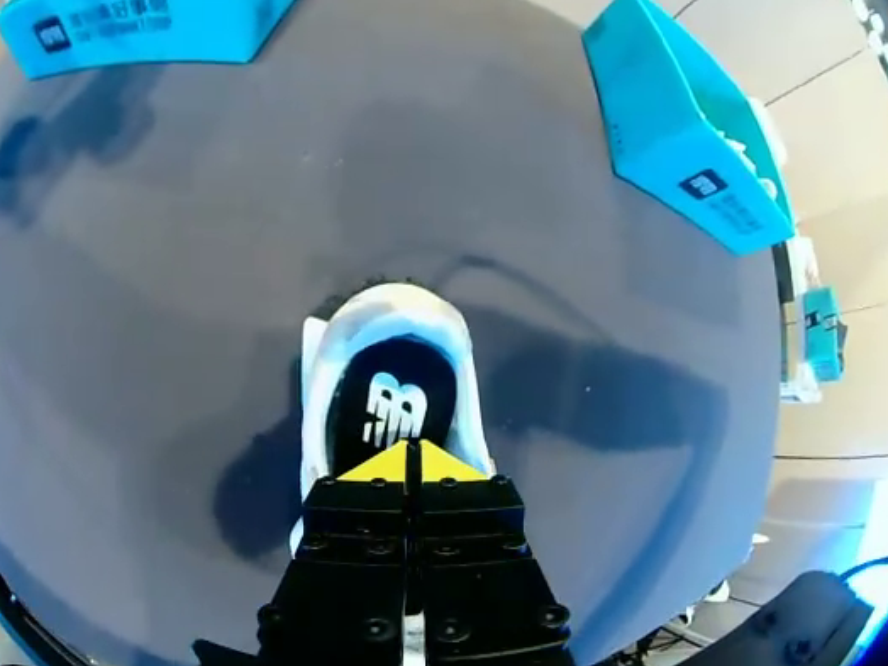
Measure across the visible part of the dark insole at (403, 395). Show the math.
Actual span ≈ 6.0 cm
Edges: (328, 417), (454, 381)
Span in the image = √((454 - 328)² + (417 - 381)²) = 131 px
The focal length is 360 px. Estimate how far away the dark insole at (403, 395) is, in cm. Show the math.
Distance = focal length · actual span / span in the image = 360 · 6.0 / 131 = 16.5 cm
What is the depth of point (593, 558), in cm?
27.4
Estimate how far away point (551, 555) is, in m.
0.261
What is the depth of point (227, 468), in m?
0.204
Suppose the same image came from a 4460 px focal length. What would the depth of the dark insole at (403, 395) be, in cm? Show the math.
Distance = focal length · actual span / span in the image = 4460 · 6.0 / 131 = 204.3 cm
